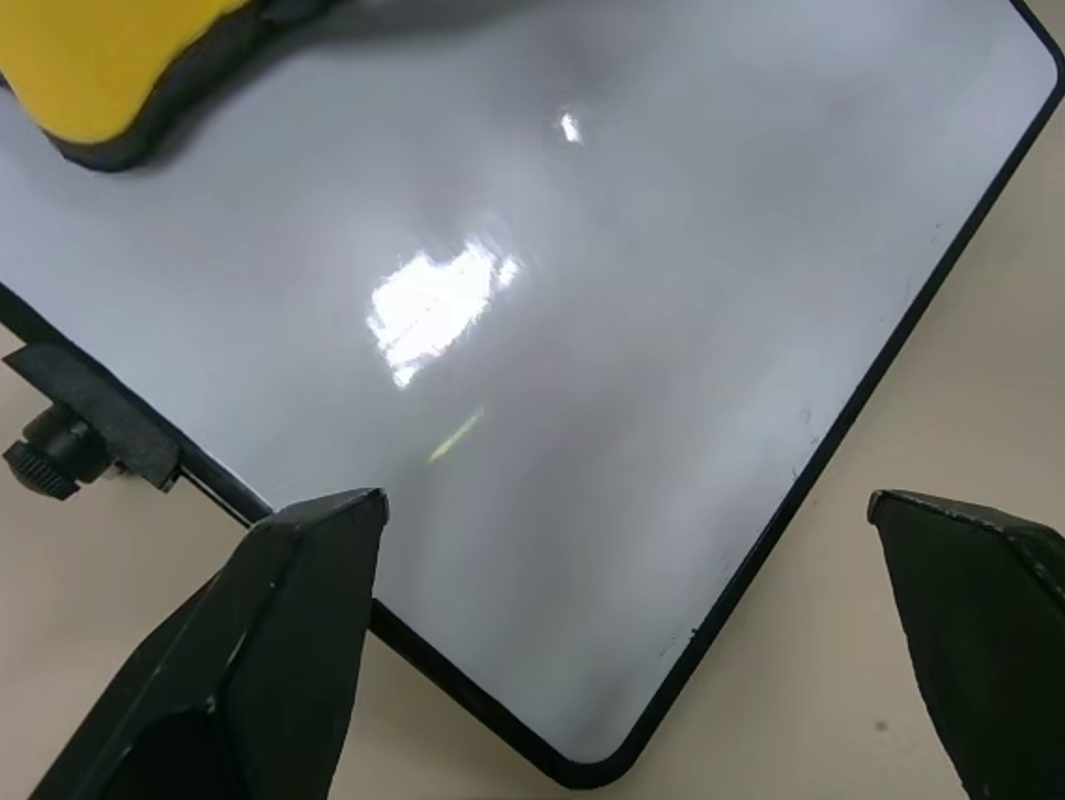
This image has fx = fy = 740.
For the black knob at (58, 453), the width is 0.013 m.
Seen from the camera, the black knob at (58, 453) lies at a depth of 0.119 m.
